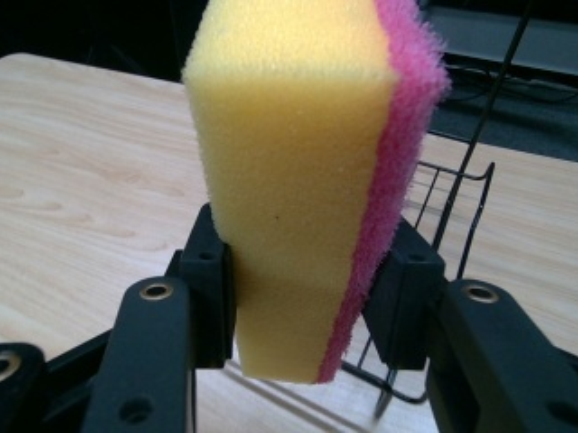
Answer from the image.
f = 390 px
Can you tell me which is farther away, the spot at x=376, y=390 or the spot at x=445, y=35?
The spot at x=445, y=35.
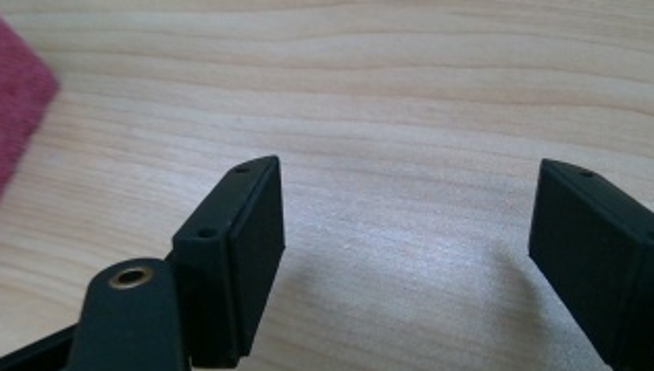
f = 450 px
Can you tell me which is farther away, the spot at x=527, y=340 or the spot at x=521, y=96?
The spot at x=521, y=96.
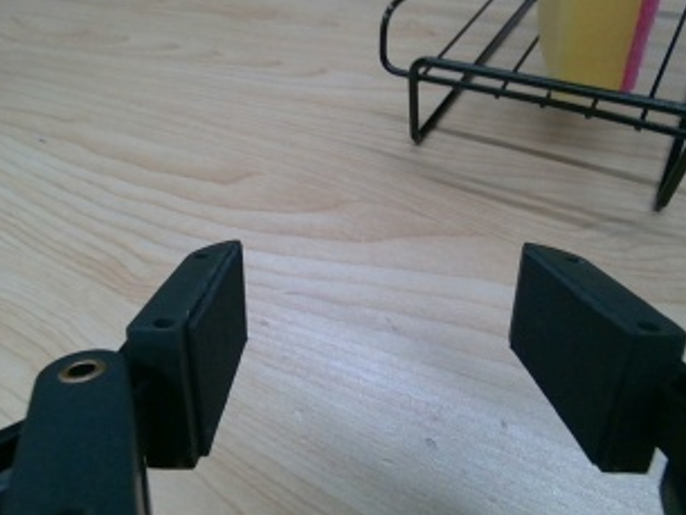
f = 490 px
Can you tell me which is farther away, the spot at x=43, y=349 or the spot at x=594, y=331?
The spot at x=43, y=349.
